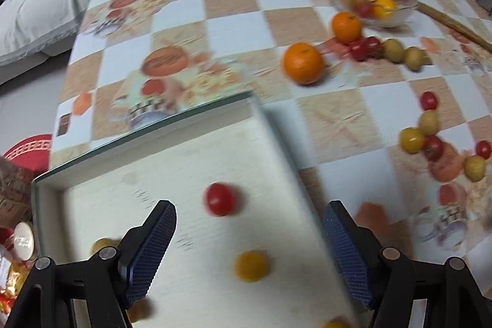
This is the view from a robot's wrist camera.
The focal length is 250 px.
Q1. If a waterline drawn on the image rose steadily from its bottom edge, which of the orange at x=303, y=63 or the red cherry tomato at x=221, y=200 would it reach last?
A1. the orange

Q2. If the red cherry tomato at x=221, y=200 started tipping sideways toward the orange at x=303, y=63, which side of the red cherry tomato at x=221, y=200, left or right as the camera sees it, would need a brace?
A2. right

